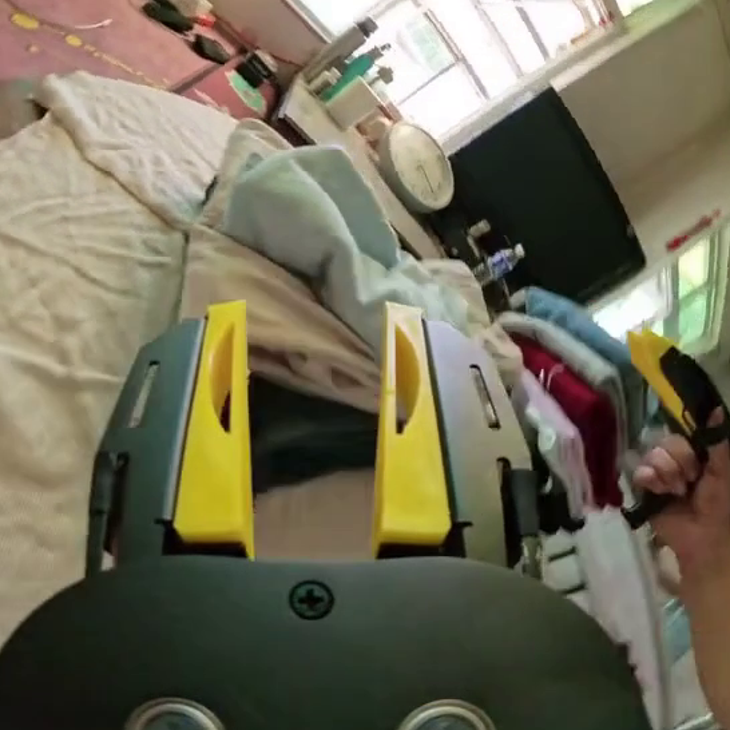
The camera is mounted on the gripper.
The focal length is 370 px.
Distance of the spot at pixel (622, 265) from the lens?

4.4 ft

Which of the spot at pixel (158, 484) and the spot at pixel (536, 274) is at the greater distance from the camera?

the spot at pixel (536, 274)

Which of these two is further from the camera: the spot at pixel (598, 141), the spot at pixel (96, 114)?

the spot at pixel (598, 141)

